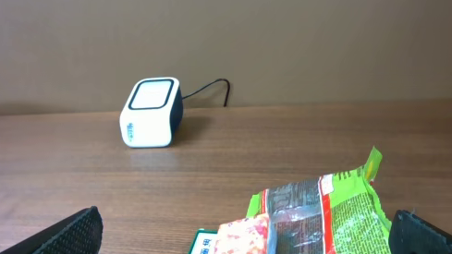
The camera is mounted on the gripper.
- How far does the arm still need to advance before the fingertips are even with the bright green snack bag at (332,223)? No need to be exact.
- ~12 cm
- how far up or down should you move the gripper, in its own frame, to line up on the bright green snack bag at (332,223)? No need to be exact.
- Down by 12 cm
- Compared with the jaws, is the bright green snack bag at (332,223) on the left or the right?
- Right
